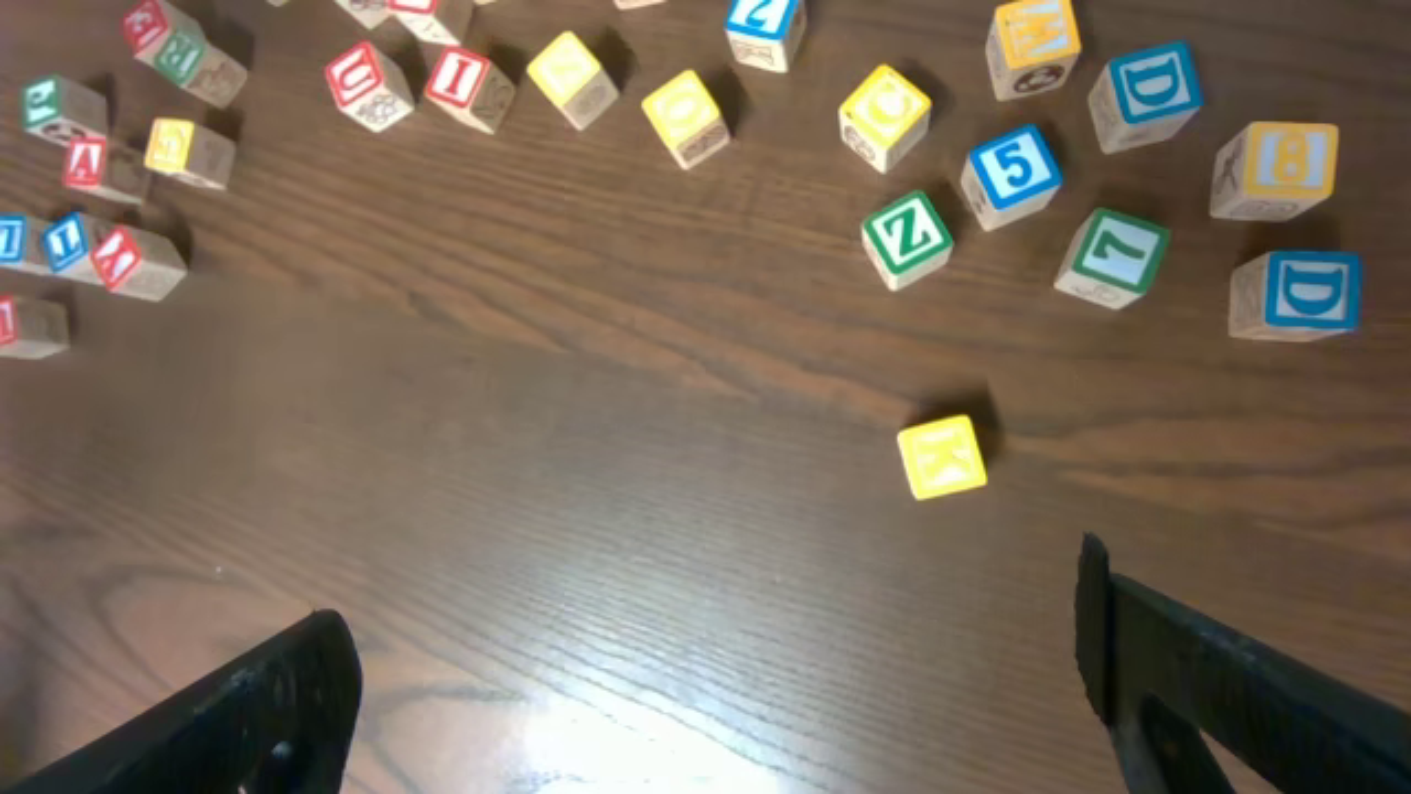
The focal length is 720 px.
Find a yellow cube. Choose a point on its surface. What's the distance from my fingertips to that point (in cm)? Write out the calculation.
Where the fingertips would meet: pixel (697, 656), depth: about 9.5 cm
Yellow cube: pixel (938, 444), depth: about 30.3 cm
Ahead = object depth - fingertip depth = 30.3 - 9.5 = 20.8 cm
Right of the fingertips: about 10.2 cm
Down from the fingertips: about -1.3 cm
Distance = sqrt(ahead^2 + right^2 + down^2) = sqrt(20.8^2 + 10.2^2 + (-1.3)^2) = 23.2 cm
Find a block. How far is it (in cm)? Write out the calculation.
Location: (1295, 290)
Edges: (1295, 252), (1295, 340)
Apparent size = 340 - 252 = 88 px
True size: about 3.5 cm
Depth = focal length * true size / apparent size = 720 * 3.5 / 88 = 28.6 cm
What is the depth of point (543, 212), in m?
0.389
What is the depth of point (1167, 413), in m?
0.311
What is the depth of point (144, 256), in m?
0.418
